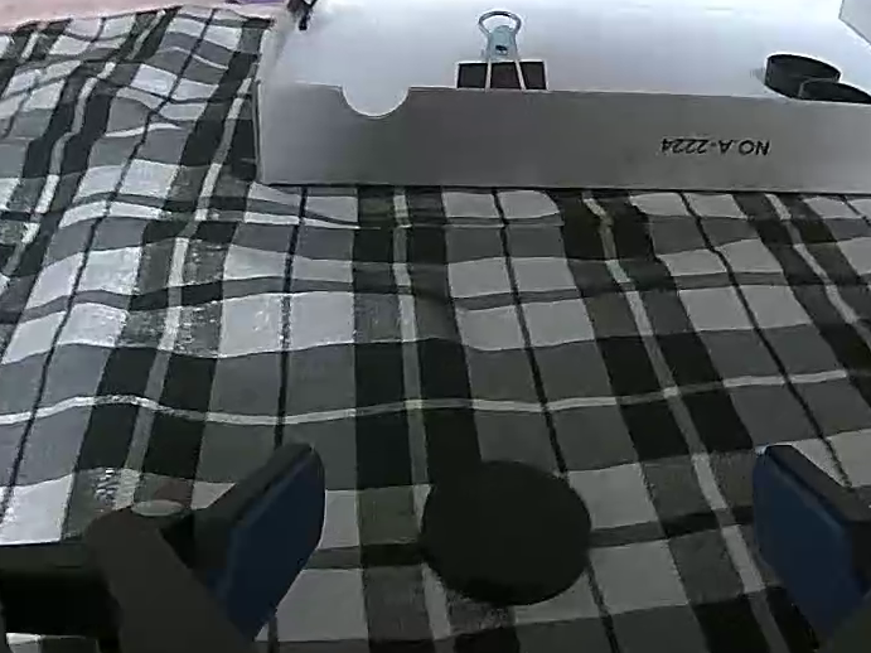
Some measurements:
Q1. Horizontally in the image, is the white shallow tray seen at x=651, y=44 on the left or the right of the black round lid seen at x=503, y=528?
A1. right

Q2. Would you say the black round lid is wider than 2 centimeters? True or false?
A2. true

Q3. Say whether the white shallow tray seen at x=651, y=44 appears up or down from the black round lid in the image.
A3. up

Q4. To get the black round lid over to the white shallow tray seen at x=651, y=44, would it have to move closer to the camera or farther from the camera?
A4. farther

